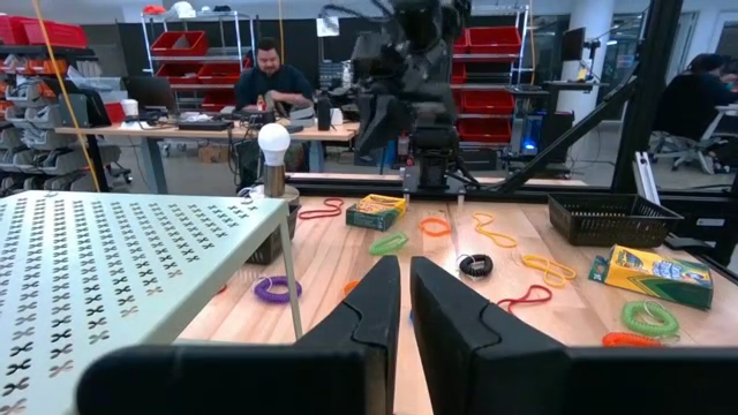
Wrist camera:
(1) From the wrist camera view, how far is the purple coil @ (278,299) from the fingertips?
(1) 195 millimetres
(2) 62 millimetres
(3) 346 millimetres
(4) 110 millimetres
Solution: 3
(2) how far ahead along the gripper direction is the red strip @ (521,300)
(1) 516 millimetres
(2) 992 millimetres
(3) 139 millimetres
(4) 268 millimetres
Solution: 4
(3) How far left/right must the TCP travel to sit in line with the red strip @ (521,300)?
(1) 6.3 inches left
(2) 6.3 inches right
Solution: 2
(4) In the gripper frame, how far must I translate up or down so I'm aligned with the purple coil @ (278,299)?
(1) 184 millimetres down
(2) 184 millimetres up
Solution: 1
